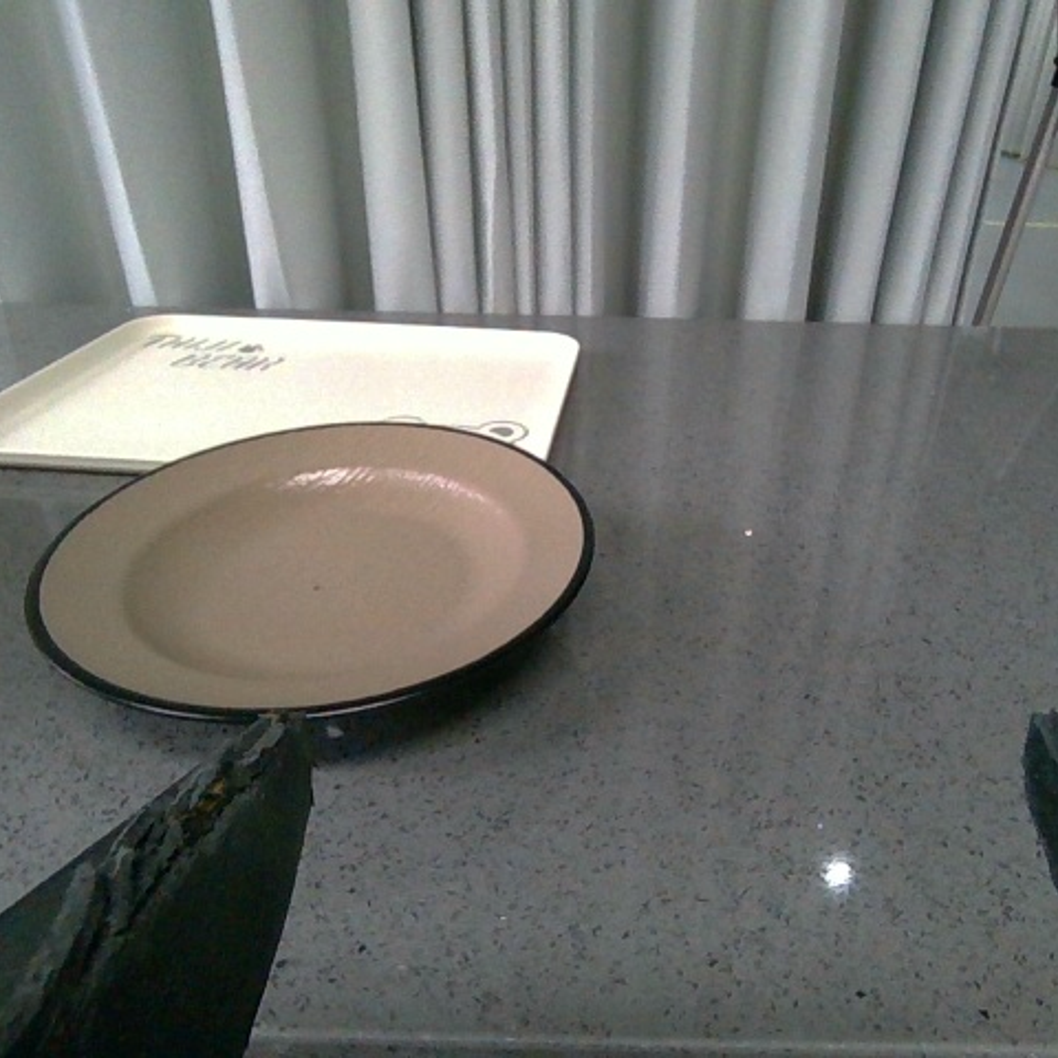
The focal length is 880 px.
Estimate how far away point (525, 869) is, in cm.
28.0
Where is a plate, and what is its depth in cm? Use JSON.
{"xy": [320, 571], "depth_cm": 40.0}
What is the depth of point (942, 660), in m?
0.378
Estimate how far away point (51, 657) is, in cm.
29.5
